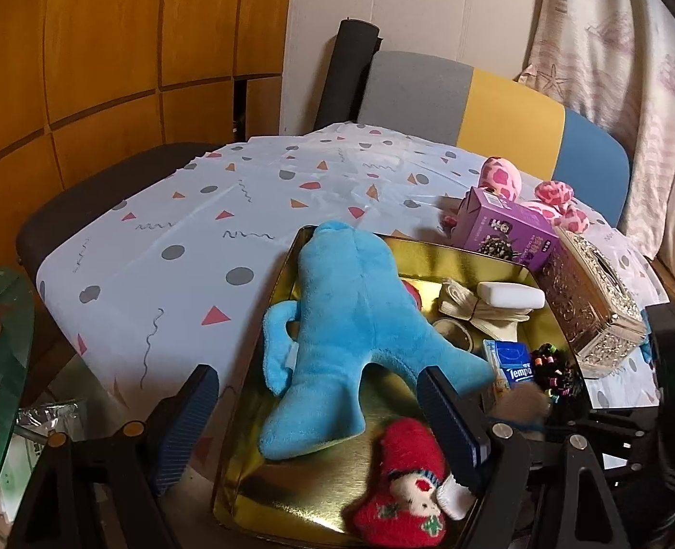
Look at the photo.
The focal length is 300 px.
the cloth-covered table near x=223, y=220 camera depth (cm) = 38.6
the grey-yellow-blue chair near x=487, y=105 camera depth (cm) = 80.9
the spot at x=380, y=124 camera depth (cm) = 97.3
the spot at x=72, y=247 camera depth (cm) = 30.3
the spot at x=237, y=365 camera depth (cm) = 22.3
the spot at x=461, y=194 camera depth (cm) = 55.3
